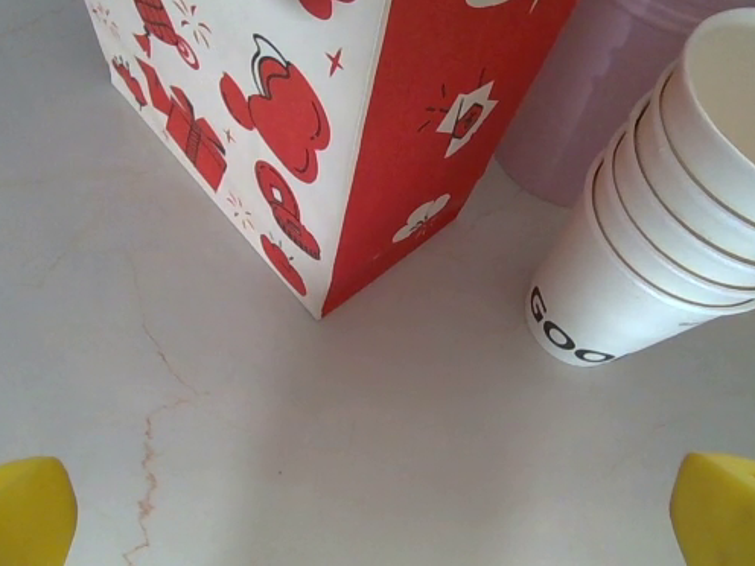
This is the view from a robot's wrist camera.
(1) To bring the cup within the gripper's grasp, should the gripper travel toward the camera image's left side?
Solution: no
(2) If the gripper slid straight sideways into the cup, which side of the cup, as the camera sees it, would not take the hit, right or left?
Solution: right
(3) Compared with the spot now at the image centre, does the lilac container seen at (632, 20) slip out of the picture earlier or later when the camera turns left?
Solution: earlier
